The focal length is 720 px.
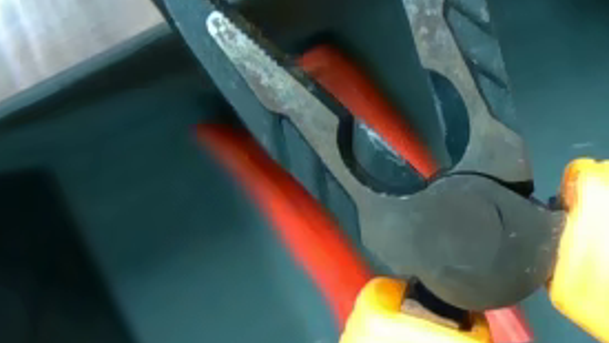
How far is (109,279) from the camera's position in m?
0.228

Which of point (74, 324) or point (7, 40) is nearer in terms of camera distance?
point (74, 324)

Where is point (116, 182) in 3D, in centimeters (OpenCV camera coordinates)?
(-5.4, 0.4, 22.5)

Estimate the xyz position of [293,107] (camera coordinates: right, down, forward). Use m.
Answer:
(-0.001, -0.008, 0.091)

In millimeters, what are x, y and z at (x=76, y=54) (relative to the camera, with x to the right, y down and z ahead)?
(-64, -34, 225)

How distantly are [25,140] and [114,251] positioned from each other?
56 millimetres

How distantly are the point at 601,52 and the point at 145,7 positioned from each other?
0.427 feet

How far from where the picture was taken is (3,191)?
0.669ft

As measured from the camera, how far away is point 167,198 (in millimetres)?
222

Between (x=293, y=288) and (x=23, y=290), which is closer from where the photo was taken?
(x=23, y=290)

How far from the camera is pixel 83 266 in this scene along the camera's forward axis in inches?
8.73

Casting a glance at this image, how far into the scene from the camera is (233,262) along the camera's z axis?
220 mm

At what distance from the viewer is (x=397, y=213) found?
81mm

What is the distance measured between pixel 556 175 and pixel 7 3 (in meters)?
0.166

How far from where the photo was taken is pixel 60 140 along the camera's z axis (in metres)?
0.199

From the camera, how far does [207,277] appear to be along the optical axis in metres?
0.222

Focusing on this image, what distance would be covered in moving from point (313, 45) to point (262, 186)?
4.3 cm

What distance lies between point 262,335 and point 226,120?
6.5 cm

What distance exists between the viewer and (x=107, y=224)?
0.227 m

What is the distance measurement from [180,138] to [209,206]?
0.85 inches
